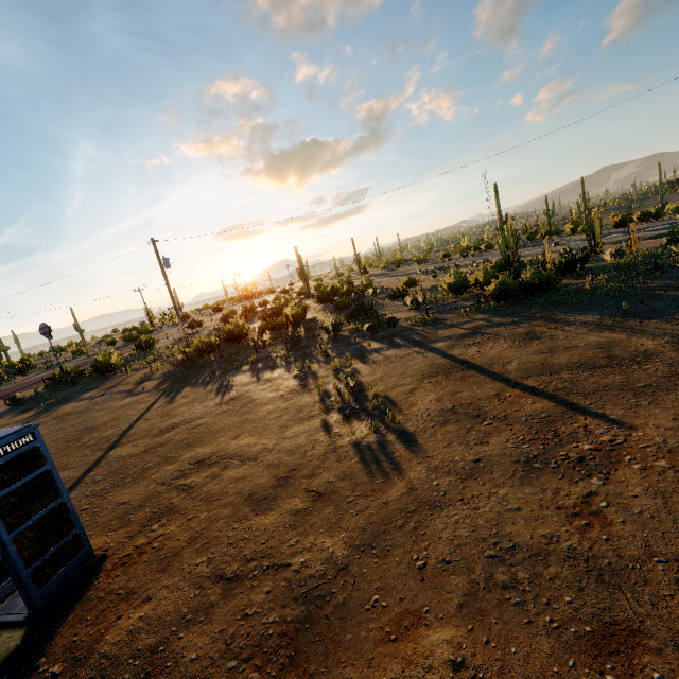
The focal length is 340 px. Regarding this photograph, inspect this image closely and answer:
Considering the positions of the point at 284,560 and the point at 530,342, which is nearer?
the point at 284,560

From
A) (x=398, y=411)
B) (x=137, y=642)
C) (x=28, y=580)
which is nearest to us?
(x=137, y=642)

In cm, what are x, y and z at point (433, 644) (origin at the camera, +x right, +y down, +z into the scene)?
(96, 312, 347)

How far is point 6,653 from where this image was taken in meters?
4.62

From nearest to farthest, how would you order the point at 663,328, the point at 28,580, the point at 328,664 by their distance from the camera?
the point at 328,664 → the point at 28,580 → the point at 663,328

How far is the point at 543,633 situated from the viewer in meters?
3.34

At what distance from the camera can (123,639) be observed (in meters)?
4.36

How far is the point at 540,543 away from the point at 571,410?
148 inches

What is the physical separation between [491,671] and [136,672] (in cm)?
393

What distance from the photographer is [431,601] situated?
3941 millimetres

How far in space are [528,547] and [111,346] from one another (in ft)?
199

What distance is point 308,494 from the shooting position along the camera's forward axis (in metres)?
6.41

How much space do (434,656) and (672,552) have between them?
9.48ft

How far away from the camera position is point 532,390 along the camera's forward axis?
8211 mm

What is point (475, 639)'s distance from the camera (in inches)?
136

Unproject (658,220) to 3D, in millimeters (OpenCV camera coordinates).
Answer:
(46131, -17271, 49125)

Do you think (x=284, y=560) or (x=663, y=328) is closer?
(x=284, y=560)

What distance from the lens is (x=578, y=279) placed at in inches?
776

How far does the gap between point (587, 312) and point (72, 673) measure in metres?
16.7

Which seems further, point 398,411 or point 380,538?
point 398,411

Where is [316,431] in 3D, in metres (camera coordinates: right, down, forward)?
(-0.60, 2.42, 8.94)

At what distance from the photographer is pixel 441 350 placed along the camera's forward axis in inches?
510

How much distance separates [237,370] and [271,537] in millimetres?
12971
